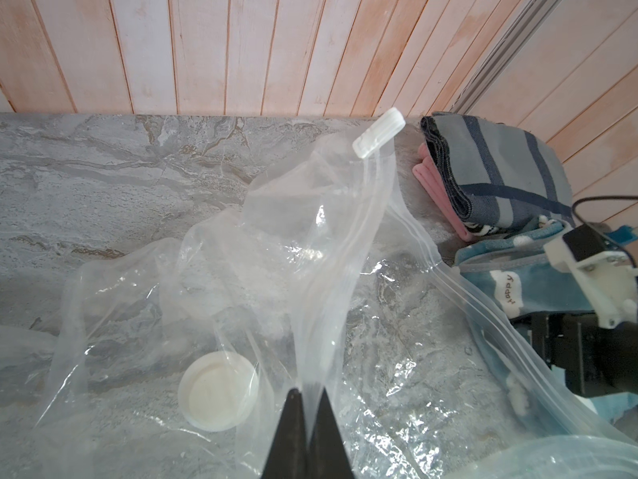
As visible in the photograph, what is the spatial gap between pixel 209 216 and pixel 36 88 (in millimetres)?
268

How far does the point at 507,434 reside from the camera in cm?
32.4

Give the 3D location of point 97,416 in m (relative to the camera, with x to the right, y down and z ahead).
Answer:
(-0.180, 0.135, 0.206)

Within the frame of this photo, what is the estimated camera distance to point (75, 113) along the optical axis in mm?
344

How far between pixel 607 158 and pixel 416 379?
0.592 metres

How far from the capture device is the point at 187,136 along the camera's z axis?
0.389m

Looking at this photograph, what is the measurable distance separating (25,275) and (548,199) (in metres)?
0.721

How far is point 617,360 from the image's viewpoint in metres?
0.243

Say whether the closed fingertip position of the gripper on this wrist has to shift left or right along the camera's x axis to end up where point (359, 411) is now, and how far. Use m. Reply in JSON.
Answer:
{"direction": "right", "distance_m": 0.046}

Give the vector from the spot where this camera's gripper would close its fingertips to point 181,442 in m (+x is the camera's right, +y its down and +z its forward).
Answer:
(-0.111, 0.107, 0.122)

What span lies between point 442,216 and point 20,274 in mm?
571

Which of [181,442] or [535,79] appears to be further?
[535,79]

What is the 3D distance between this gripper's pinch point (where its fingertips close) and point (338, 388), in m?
0.213

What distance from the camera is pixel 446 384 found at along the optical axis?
330 millimetres

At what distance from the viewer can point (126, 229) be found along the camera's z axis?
0.289 meters

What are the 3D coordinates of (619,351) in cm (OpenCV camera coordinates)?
(26.0, 9.1, 24.4)

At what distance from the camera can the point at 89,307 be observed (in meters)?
0.241

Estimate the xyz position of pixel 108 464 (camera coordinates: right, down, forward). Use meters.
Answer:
(-0.162, 0.162, 0.195)

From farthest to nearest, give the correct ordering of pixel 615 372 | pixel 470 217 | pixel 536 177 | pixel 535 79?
1. pixel 535 79
2. pixel 536 177
3. pixel 470 217
4. pixel 615 372

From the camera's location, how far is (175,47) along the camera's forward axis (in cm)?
36.3

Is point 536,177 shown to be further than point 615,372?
Yes

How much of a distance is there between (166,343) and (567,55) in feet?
2.766

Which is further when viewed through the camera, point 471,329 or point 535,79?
point 535,79

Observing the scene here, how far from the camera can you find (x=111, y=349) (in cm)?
23.1

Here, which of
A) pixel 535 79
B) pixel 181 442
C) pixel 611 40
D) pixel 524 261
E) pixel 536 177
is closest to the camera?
pixel 181 442

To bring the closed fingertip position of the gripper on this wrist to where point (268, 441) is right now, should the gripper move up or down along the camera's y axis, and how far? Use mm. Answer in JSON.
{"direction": "down", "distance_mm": 115}

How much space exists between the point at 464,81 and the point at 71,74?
773mm
